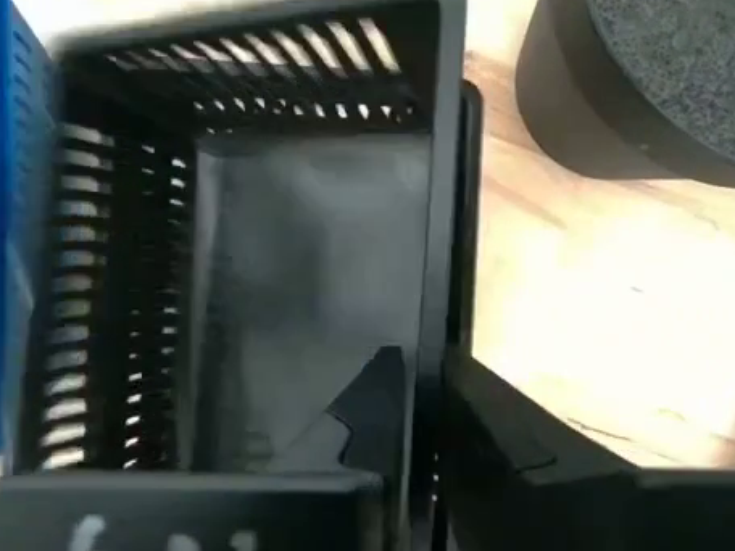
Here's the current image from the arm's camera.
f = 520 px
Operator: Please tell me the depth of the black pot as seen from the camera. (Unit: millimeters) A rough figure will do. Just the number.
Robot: 135
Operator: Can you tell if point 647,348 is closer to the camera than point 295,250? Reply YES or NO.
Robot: NO
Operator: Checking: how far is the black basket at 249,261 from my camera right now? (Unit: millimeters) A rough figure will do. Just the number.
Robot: 183
